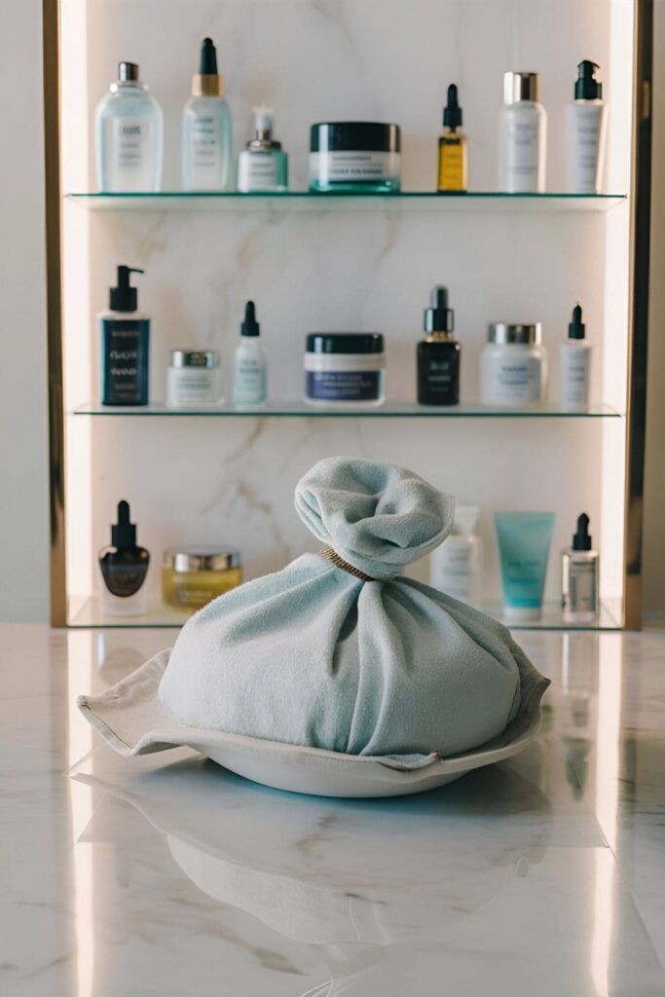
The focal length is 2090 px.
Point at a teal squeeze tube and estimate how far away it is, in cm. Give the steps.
Pixel: (524, 561)
Edge pixels: (523, 619), (525, 512)
Size in the image = √((525 - 523)² + (619 - 512)²) = 107 px
Actual size ≈ 10.8 cm
Distance = focal length · actual size / size in the image = 2090 · 10.8 / 107 = 211.0 cm
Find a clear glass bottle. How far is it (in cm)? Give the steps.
Pixel: (206, 129)
Edge pixels: (206, 190), (208, 38)
Size in the image = √((208 - 206)² + (190 - 38)²) = 152 px
Actual size ≈ 14.9 cm
Distance = focal length · actual size / size in the image = 2090 · 14.9 / 152 = 204.9 cm
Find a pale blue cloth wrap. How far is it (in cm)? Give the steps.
Pixel: (354, 637)
Edge pixels: (171, 652), (503, 628)
Size in the image = √((503 - 171)² + (652 - 628)²) = 333 px
Actual size ≈ 25.0 cm
Distance = focal length · actual size / size in the image = 2090 · 25.0 / 333 = 156.9 cm
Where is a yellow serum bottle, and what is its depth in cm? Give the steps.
Pixel: (452, 148)
Edge pixels: (452, 192), (453, 83)
Size in the image = √((453 - 452)² + (192 - 83)²) = 109 px
Actual size ≈ 10.7 cm
Distance = focal length · actual size / size in the image = 2090 · 10.7 / 109 = 205.2 cm
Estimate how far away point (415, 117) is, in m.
2.112
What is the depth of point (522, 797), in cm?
159.5
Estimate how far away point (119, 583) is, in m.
2.094
